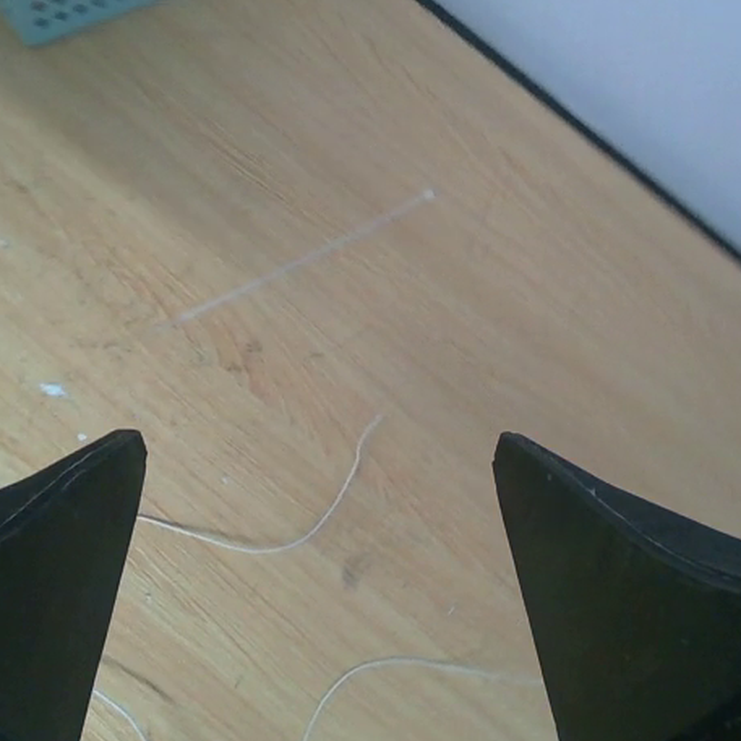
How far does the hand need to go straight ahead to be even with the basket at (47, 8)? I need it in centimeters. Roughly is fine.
38 centimeters.
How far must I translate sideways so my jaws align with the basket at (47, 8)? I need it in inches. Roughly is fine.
8 inches left.
